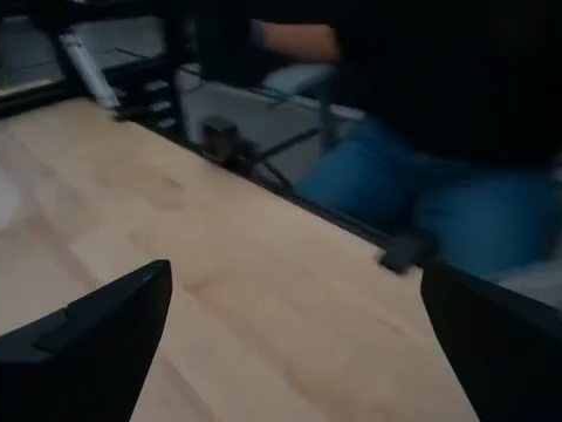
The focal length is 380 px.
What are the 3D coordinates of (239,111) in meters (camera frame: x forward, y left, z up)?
(3.116, 0.344, 0.814)

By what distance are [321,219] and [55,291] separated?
248mm

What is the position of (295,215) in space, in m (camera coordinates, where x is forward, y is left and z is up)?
(0.386, -0.015, -0.004)

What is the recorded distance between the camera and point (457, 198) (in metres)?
0.631

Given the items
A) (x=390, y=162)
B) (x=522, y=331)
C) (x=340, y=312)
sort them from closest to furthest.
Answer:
(x=522, y=331) → (x=340, y=312) → (x=390, y=162)

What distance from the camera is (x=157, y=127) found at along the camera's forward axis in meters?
0.579

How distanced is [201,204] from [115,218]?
0.092 m

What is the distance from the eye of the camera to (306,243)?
0.351m

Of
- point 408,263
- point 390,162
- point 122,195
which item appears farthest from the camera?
point 390,162

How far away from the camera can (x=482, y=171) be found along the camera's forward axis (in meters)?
0.631

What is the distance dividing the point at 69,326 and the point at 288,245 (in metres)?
0.288

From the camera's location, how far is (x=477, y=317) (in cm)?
8.4

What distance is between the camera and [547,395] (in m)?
0.067

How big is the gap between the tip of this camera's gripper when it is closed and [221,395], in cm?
16.4

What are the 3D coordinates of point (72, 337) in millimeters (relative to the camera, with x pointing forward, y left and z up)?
(61, 35, -21)

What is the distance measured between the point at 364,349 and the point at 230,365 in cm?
9.2

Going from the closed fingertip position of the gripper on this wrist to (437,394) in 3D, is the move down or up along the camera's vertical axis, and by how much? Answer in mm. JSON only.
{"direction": "down", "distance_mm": 92}

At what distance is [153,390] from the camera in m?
0.239

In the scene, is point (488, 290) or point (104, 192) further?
point (104, 192)

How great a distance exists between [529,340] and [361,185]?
2.002ft

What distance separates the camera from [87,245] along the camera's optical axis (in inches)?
14.13

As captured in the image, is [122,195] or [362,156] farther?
[362,156]

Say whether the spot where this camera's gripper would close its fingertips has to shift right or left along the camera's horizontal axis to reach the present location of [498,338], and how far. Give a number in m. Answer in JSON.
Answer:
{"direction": "right", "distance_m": 0.038}

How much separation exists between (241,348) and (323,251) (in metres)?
0.118

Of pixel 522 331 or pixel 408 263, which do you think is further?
pixel 408 263

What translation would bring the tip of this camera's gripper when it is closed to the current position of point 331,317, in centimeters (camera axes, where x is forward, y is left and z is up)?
(17.2, -3.1, -5.8)

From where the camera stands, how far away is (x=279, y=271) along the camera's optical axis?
323 millimetres
